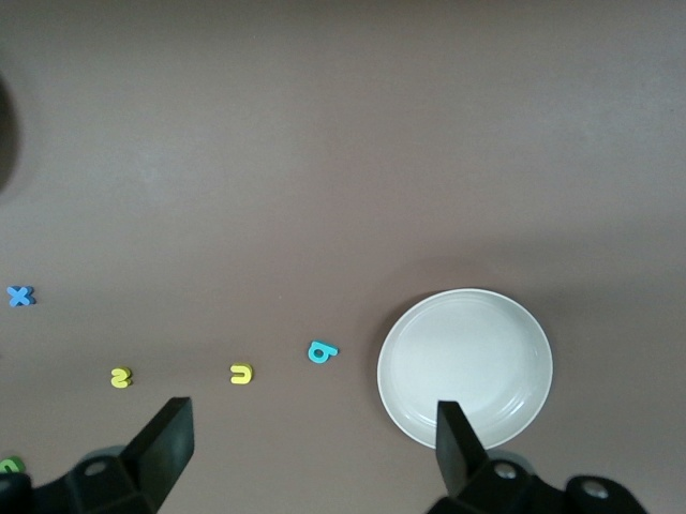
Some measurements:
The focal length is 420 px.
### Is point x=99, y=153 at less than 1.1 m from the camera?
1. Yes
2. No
1

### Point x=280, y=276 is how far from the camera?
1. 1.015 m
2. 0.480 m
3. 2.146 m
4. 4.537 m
2

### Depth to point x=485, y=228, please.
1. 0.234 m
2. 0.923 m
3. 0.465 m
3

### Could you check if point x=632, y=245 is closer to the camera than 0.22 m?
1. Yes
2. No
2

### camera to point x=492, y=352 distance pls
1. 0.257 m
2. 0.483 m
2

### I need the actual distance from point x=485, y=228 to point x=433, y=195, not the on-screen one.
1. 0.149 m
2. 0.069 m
2

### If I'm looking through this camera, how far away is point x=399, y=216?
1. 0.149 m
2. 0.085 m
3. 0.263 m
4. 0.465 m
4

